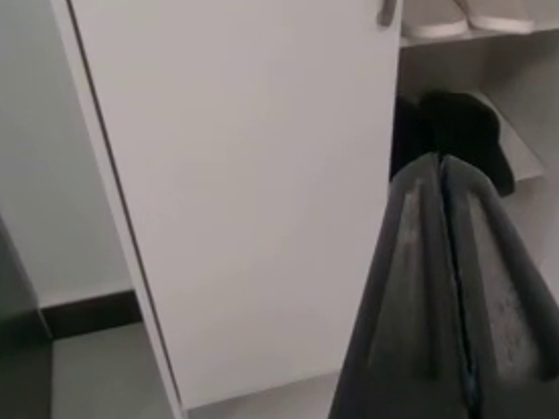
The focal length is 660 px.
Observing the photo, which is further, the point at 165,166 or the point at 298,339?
the point at 298,339

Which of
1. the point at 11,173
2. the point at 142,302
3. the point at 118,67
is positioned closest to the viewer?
the point at 118,67

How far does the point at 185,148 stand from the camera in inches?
22.14

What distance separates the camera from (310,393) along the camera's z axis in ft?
3.010

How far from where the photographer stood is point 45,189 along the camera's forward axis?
2.831ft

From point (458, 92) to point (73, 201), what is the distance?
52.0cm

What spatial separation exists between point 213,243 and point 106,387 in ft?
1.378

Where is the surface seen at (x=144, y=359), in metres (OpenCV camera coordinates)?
(-0.187, 0.214, 0.984)

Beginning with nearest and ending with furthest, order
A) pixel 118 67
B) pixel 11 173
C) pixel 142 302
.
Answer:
pixel 118 67 < pixel 142 302 < pixel 11 173

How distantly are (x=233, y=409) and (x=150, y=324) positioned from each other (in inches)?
11.08

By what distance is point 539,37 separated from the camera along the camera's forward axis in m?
0.725

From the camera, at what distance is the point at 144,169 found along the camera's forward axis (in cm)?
56.7

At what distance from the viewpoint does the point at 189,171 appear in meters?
0.578

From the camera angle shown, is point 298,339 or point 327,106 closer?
point 327,106

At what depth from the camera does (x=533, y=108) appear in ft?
2.494

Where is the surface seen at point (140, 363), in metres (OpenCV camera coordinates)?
(-0.192, 0.219, 0.982)

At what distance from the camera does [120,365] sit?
0.981 meters

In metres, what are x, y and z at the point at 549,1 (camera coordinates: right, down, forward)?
(0.283, -0.220, 0.657)

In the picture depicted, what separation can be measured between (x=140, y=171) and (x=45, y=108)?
0.929 feet

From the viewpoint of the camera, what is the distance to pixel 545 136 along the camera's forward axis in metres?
0.744

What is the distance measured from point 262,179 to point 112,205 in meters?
0.127

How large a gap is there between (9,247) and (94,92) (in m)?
0.445

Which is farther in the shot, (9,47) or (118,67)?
(9,47)
